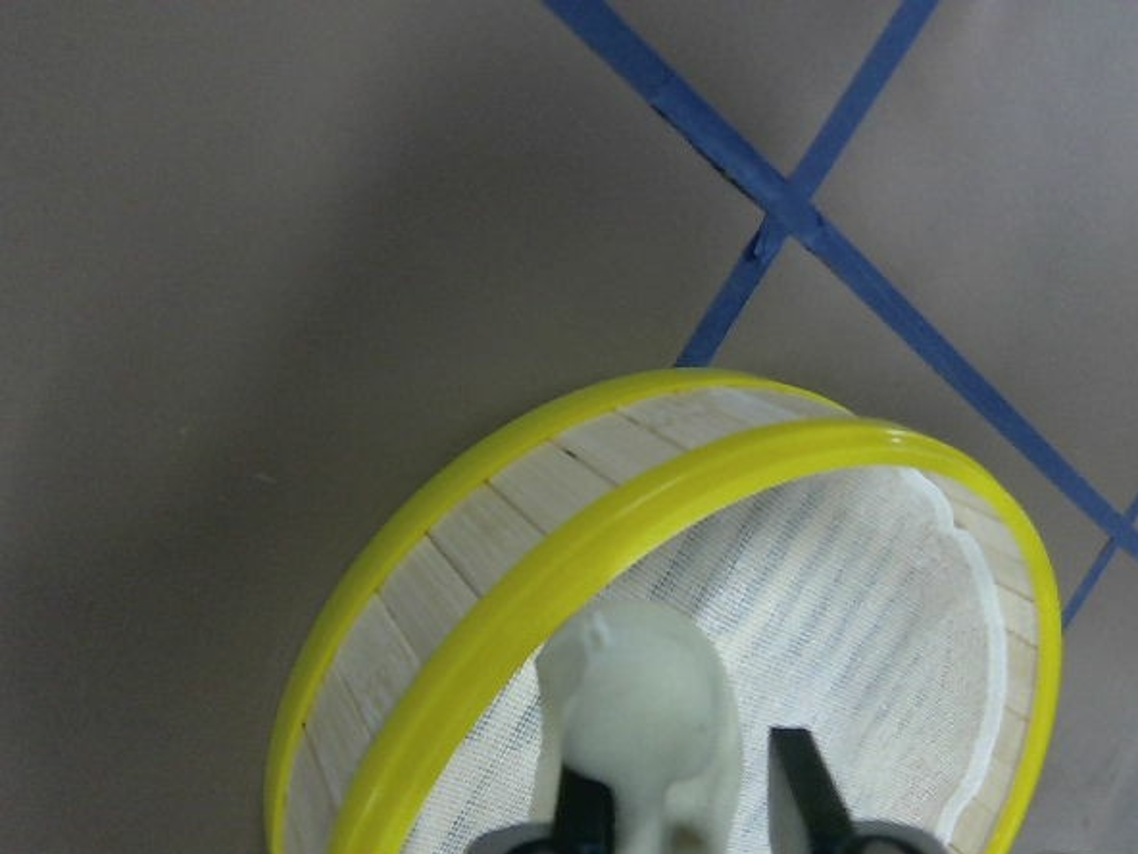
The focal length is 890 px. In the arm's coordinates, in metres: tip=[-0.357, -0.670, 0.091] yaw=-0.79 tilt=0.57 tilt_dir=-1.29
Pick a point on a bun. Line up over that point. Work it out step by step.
Bun: at (635, 722)
Going straight down, the gripper lands at: (689, 784)
Gap right in the image ≈ -0.011 m
Gap up in the image ≈ 0.018 m
Image right, in the arm's axes = (cos(yaw), sin(yaw)) = (cos(-0.79), sin(-0.79)) = (0.704, -0.710)
Image up, in the arm's axes = (-sin(yaw), cos(yaw)) = (0.710, 0.704)
Move = gap right × image right + gap up × image up = -0.011 × (0.704, -0.710) + 0.018 × (0.710, 0.704) = (0.005, 0.020) m
New position = tip + move = (-0.357, -0.670) + (0.005, 0.020) = (-0.352, -0.650) m
Length of the move = √(0.005² + 0.020²) = 0.021 m
Lined up already (within 0.02 m)? 0.021 ≥ 0.02, so no
